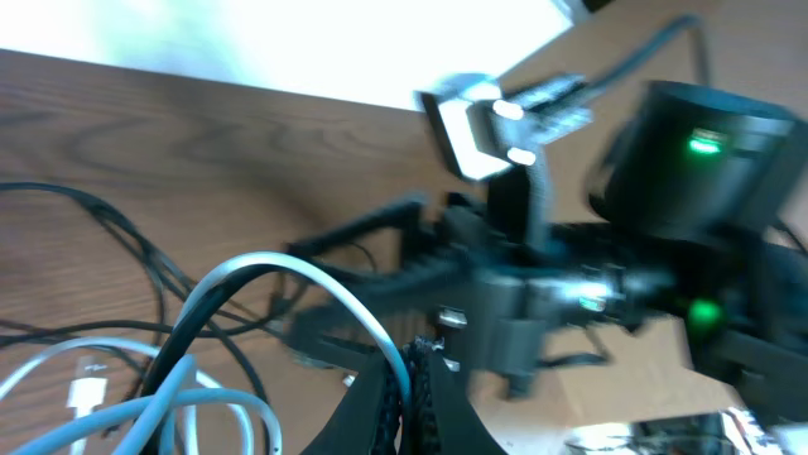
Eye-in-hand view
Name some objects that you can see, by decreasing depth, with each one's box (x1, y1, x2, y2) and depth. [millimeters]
- black cable: [159, 252, 270, 447], 415 mm
- black cable: [96, 217, 264, 324], 405 mm
- black cable: [0, 182, 167, 401], 387 mm
- black cable: [0, 320, 146, 379], 355 mm
- white USB connector: [67, 356, 107, 455], 329 mm
- black cable: [0, 316, 280, 349], 307 mm

